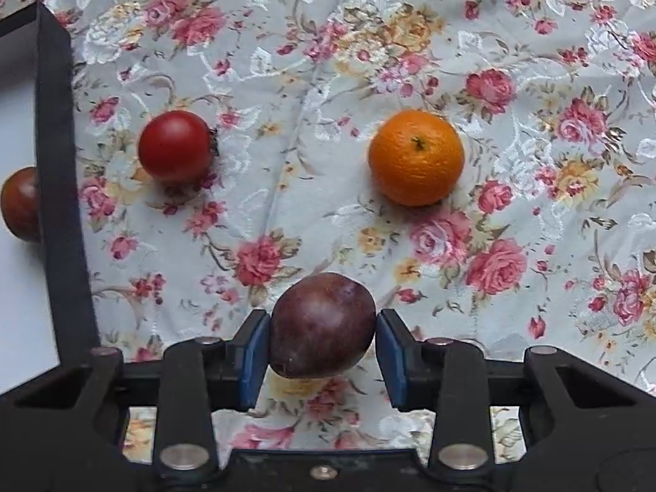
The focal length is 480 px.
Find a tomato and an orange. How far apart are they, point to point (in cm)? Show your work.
Tomato: pixel (177, 144), depth ≈ 19.8 cm
Orange: pixel (414, 156), depth ≈ 18.4 cm
Gap across the image ≈ 9.9 cm
Depth gap = 19.8 - 18.4 = 1.4 cm
Distance = √(gap across the image² + depth gap²) = √(9.9² + 1.4²) = 10.0 cm
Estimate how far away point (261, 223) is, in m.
0.210
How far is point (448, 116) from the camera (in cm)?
21.8
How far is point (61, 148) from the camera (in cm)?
20.9
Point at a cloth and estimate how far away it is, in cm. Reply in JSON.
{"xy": [619, 37], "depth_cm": 22.4}
